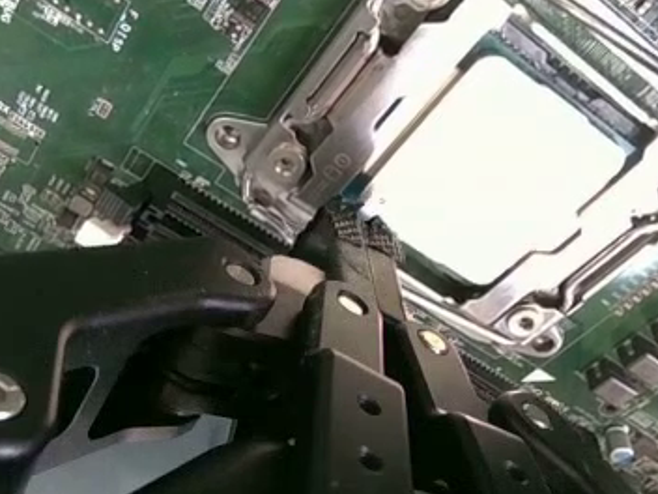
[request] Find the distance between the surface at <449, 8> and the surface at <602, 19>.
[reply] A string stretched from the surface at <449, 8> to the surface at <602, 19> would measure 2.9 cm.
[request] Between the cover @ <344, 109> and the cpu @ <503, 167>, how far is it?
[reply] The cpu @ <503, 167> and the cover @ <344, 109> sit about 3.4 cm from each other.
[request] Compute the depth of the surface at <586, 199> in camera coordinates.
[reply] The surface at <586, 199> has a depth from the camera of 15.7 cm.
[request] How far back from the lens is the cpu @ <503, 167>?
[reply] In camera coordinates, the cpu @ <503, 167> has a depth of 15.3 cm.
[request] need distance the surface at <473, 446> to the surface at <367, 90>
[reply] A string stretched from the surface at <473, 446> to the surface at <367, 90> would measure 7.7 cm.
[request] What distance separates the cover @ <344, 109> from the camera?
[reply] In camera coordinates, the cover @ <344, 109> has a depth of 14.9 cm.
